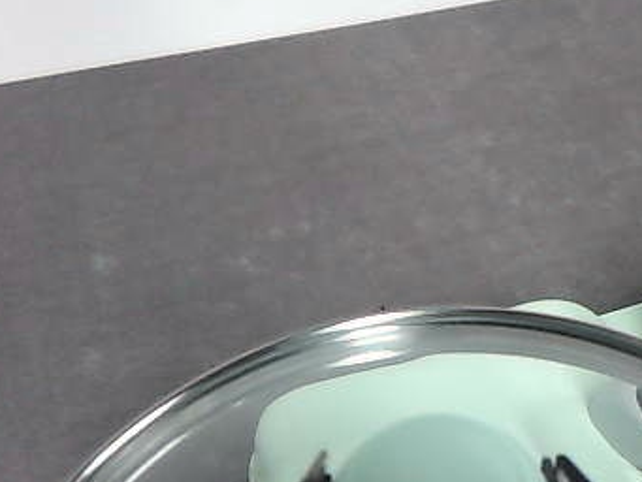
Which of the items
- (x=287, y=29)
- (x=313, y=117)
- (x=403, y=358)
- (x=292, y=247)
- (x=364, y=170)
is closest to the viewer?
(x=403, y=358)

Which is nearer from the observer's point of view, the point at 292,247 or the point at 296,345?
the point at 296,345

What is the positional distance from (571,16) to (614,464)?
48.8 centimetres

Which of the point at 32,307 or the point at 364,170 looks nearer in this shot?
the point at 32,307

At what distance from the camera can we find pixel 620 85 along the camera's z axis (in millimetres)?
640

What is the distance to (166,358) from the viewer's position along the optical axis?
474mm

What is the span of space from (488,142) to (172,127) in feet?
0.717

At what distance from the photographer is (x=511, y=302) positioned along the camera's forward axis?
1.619ft

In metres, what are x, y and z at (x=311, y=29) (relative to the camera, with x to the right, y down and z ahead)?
(-0.006, -0.168, 0.697)

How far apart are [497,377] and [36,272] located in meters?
0.309

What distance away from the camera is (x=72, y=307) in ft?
1.642

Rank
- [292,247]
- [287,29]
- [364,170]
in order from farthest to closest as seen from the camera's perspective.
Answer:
[287,29]
[364,170]
[292,247]

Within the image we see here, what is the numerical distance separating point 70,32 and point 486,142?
301 millimetres

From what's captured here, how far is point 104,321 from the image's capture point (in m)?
0.493

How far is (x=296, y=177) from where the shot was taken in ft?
1.884

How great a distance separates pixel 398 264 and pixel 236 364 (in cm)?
34.6

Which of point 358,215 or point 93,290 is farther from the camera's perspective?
point 358,215

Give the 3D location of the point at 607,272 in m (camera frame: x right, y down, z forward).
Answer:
(0.175, 0.019, 0.508)

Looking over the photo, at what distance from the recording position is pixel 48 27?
63.1cm

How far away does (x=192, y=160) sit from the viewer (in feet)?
1.931

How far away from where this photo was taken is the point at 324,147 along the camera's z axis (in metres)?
0.596

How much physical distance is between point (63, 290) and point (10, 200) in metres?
0.088

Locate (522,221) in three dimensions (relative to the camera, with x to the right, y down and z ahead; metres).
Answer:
(0.129, -0.013, 0.541)
